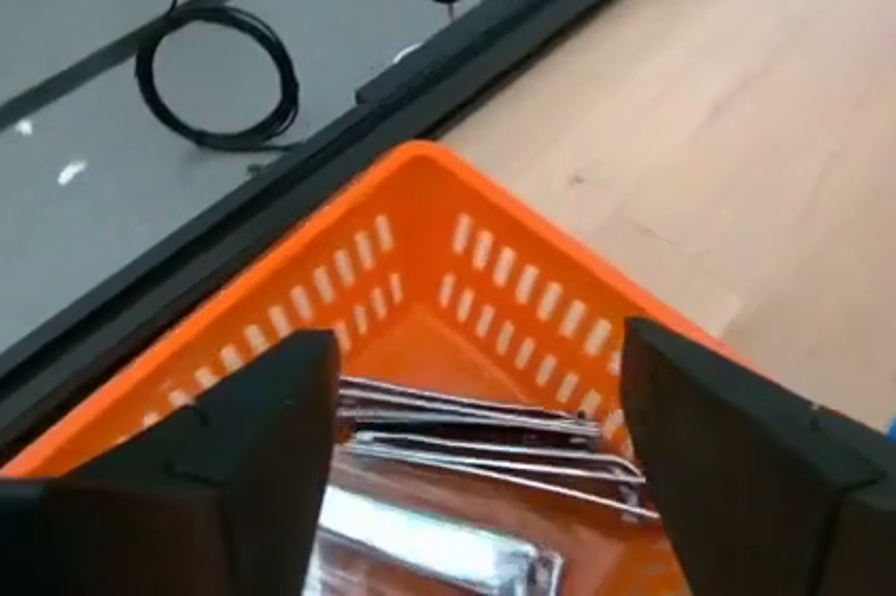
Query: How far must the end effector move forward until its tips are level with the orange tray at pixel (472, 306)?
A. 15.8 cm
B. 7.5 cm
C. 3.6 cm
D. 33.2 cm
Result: B
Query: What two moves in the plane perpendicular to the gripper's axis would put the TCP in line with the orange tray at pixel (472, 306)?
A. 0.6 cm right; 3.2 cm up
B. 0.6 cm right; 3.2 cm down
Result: B
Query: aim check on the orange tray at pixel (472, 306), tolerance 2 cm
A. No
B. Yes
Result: A
